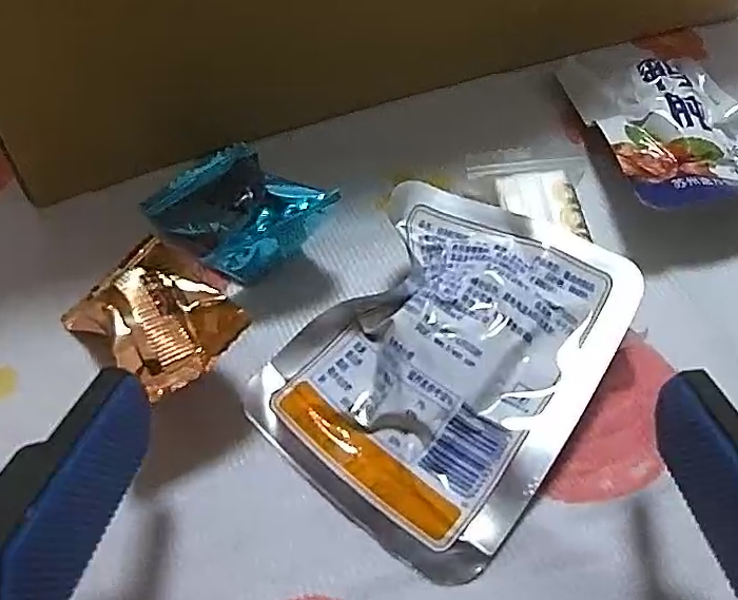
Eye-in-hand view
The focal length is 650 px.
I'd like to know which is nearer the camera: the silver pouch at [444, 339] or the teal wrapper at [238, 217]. silver pouch
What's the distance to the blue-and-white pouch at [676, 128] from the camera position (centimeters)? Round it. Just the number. 17
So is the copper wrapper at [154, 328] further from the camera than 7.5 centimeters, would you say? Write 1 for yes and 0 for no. 1
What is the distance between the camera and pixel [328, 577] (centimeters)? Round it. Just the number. 12
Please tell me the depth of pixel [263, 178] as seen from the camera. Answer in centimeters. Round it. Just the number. 16
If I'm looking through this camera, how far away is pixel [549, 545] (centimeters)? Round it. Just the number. 12
